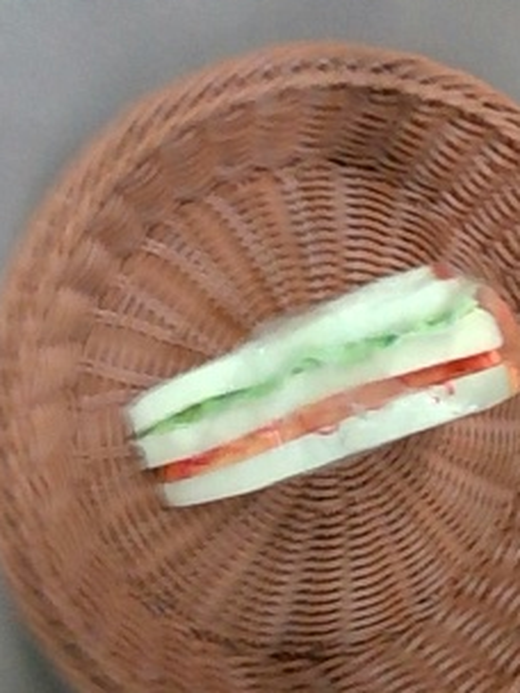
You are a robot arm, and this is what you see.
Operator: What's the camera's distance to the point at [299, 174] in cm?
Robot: 38.1 centimetres
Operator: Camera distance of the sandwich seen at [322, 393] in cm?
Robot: 30.4 centimetres
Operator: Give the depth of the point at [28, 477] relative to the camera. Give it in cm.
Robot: 31.2 centimetres
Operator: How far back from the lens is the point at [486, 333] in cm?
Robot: 27.9 centimetres
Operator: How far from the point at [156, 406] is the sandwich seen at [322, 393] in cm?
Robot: 7.6 centimetres
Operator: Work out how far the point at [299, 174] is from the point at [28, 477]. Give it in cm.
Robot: 17.0 centimetres
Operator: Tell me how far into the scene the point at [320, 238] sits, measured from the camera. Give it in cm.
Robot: 38.0 centimetres
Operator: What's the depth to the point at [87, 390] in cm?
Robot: 35.6 centimetres
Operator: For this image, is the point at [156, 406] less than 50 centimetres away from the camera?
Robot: yes
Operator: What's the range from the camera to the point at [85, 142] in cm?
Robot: 36.5 centimetres
